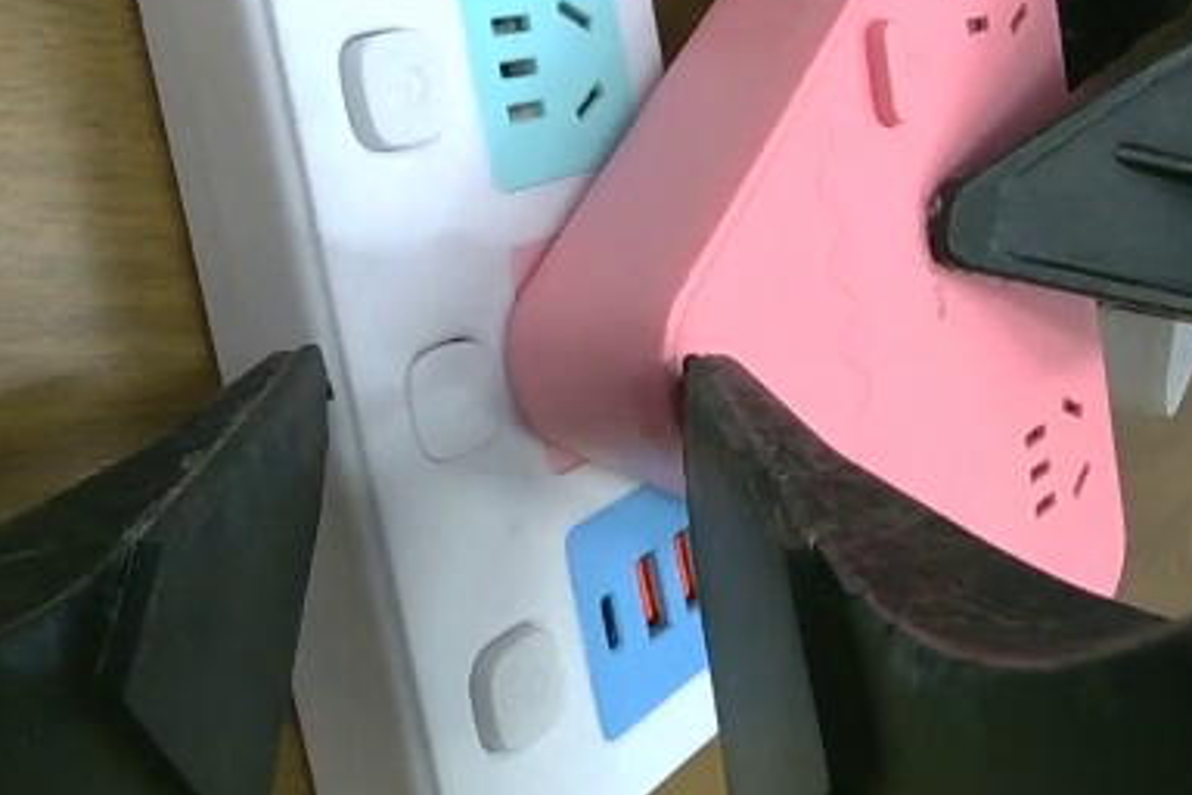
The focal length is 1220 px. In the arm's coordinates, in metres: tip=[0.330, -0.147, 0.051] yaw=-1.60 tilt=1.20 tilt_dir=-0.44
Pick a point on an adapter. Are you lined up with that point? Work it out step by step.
Adapter: at (883, 194)
Where the gripper would land, going straight down: (430, 379)
Gap right in the image ≈ 0.061 m
Gap up in the image ≈ 0.028 m
Image right, in the arm's axes = (cos(yaw), sin(yaw)) = (cos(-1.60), sin(-1.60)) = (-0.029, -1.000)
Image up, in the arm's axes = (-sin(yaw), cos(yaw)) = (1.000, -0.029)
Move = gap right × image right + gap up × image up = 0.061 × (-0.029, -1.000) + 0.028 × (1.000, -0.029) = (0.026, -0.062) m
New position = tip + move = (0.330, -0.147) + (0.026, -0.062) = (0.356, -0.209) m
Distance to move = √(0.026² + (-0.062)²) = 0.067 m
Lined up (within 0.02 m)? 0.067 ≥ 0.02, so no
